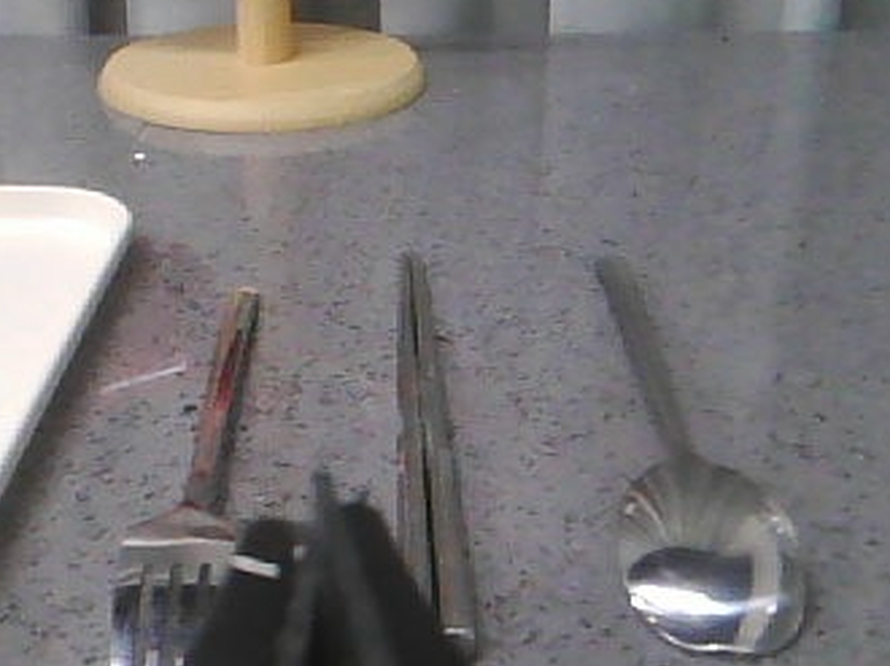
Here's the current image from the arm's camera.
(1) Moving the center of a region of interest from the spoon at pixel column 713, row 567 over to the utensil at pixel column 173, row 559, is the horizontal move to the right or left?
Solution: Left.
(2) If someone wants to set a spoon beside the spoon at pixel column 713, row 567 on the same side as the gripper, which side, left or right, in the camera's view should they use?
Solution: Left.
